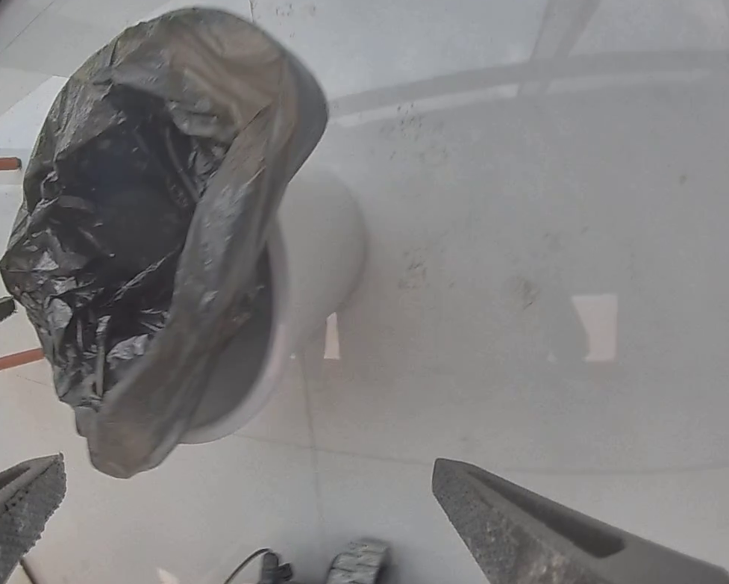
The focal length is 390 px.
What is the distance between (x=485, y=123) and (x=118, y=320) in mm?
364

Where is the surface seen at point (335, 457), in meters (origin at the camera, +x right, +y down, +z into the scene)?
(-0.030, 0.213, 0.482)

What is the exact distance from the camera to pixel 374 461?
468 mm

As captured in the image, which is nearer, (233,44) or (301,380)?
(233,44)

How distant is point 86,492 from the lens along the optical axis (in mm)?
714

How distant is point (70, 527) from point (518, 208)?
52.21 inches

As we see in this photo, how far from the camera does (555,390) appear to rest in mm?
394

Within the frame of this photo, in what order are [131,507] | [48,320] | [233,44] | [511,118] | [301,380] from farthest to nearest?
[131,507], [301,380], [511,118], [48,320], [233,44]

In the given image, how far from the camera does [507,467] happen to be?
424mm

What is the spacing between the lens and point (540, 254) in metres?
0.372

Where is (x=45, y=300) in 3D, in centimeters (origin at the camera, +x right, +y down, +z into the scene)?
(-22.7, 0.8, 21.5)

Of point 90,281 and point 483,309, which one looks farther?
point 483,309

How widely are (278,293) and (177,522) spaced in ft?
2.261

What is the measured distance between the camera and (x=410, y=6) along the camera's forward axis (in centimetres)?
34.2

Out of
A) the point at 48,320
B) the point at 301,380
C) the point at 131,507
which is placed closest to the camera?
the point at 48,320

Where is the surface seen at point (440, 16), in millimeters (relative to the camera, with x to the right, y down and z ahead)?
(89, -265, 339)

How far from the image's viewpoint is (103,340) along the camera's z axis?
228 millimetres

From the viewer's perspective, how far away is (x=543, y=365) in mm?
393

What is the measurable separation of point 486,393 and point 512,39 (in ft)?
1.145

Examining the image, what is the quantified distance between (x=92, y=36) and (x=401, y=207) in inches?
21.96

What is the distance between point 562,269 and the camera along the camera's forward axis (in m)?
0.369

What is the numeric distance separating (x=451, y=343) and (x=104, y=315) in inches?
13.01

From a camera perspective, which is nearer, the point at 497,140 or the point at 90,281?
the point at 90,281
